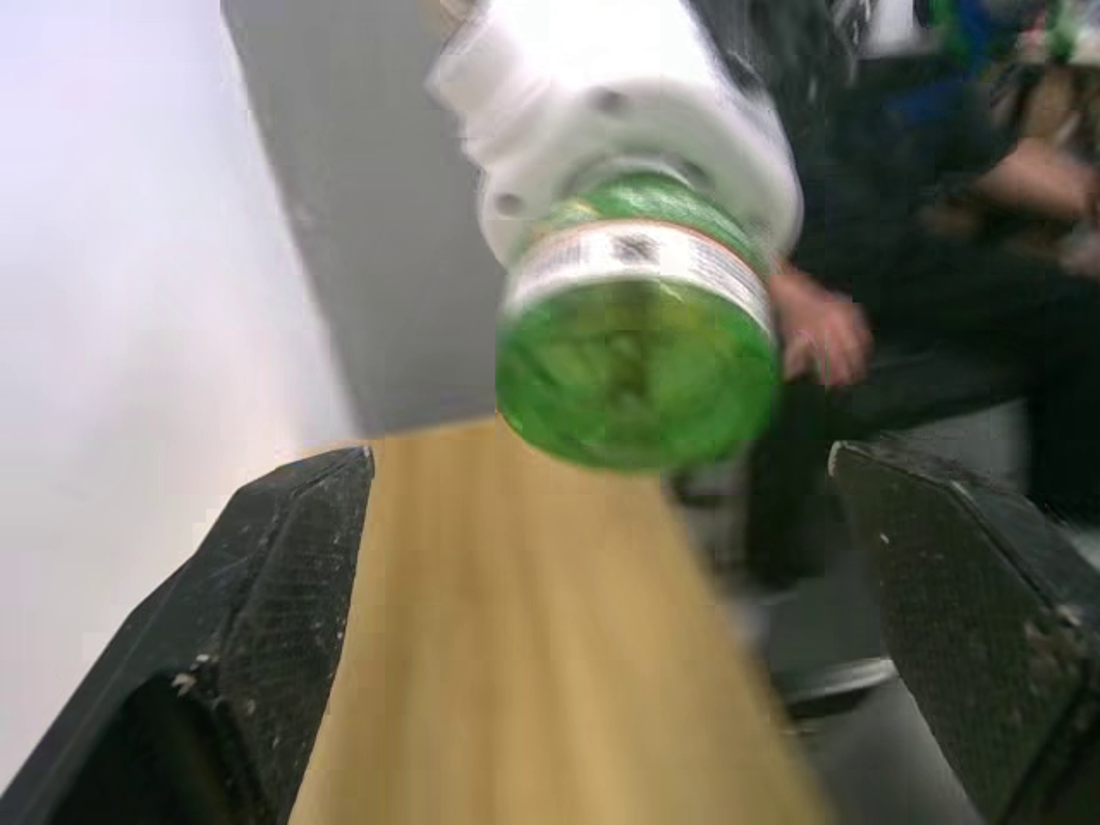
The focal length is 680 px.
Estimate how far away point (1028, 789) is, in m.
0.063
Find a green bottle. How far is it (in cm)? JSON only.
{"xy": [636, 339], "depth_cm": 10.2}
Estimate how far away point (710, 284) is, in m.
0.098
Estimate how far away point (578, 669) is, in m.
0.388
